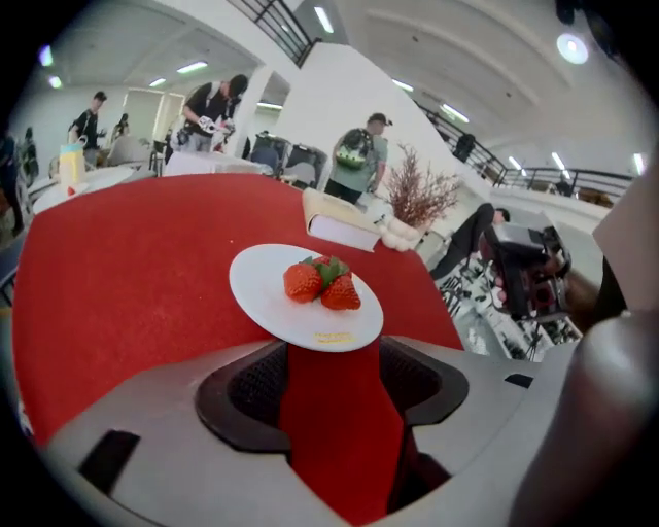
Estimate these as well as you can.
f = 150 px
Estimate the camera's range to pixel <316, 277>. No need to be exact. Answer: approx. 0.14 metres
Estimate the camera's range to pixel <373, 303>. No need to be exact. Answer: approx. 0.17 metres
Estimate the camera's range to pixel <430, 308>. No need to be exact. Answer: approx. 0.25 metres
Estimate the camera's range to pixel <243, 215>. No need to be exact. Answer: approx. 0.24 metres
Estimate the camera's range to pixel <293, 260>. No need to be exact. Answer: approx. 0.19 metres
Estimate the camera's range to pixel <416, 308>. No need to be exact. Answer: approx. 0.23 metres
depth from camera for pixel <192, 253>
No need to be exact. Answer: approx. 0.13 metres
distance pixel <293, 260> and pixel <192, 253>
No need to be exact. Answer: approx. 0.12 metres
